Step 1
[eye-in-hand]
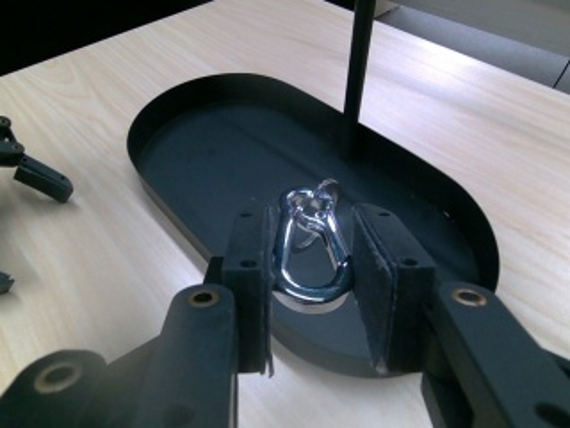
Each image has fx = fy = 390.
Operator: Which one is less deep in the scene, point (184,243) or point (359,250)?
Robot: Point (359,250).
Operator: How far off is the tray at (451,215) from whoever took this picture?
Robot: 0.273 metres.
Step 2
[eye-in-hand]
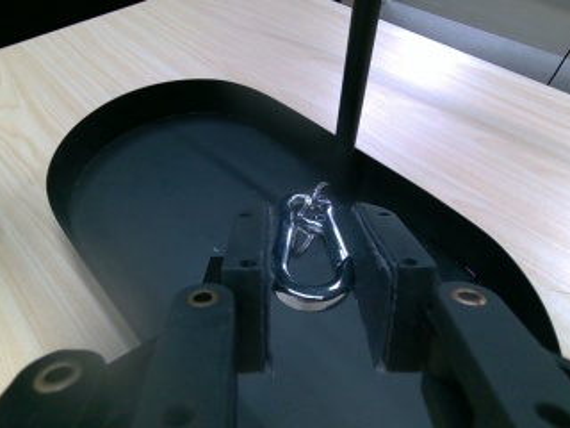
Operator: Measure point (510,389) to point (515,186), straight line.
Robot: 0.247 metres.
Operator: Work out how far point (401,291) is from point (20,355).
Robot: 0.192 metres.
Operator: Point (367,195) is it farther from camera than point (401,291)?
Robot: Yes.
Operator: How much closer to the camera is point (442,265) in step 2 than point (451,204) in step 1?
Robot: 0.056 metres.
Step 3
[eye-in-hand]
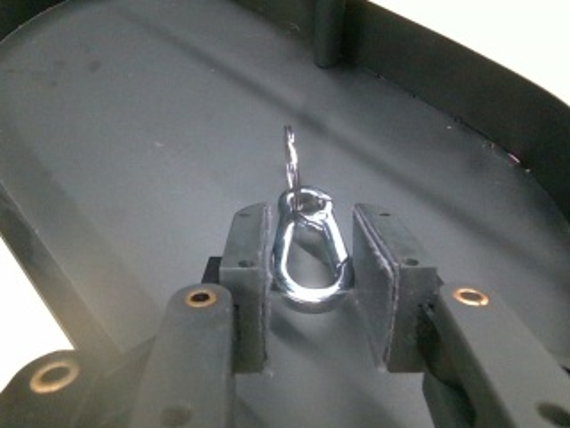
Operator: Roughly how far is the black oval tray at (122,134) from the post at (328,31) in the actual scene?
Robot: 0.099 metres.
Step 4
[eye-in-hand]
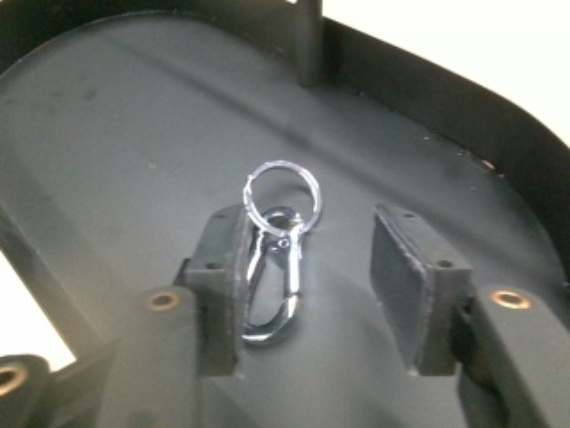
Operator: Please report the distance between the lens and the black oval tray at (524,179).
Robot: 0.144 metres.
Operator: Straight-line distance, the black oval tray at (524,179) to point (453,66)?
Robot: 0.085 metres.
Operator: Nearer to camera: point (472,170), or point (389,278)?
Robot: Point (389,278).
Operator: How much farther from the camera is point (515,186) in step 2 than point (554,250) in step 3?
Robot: 0.130 metres.
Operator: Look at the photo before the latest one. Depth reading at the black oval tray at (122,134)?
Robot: 0.164 metres.
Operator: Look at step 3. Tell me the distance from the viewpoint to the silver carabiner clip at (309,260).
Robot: 0.115 metres.
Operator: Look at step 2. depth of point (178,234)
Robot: 0.227 metres.
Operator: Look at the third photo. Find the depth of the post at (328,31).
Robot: 0.166 metres.
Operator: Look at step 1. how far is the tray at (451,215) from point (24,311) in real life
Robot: 0.288 metres.
